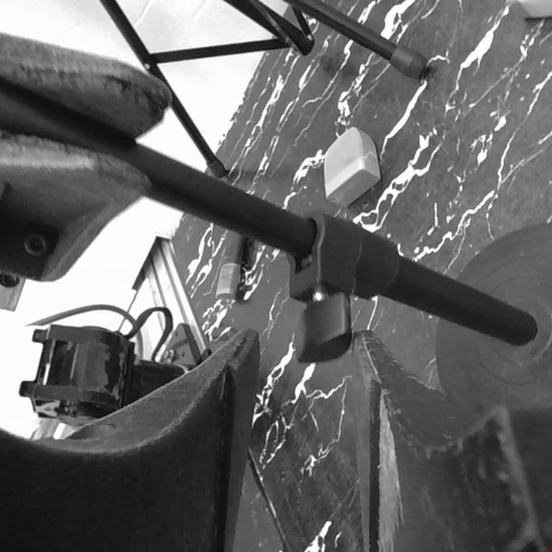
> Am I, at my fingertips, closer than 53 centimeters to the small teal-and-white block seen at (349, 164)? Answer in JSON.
{"value": true}
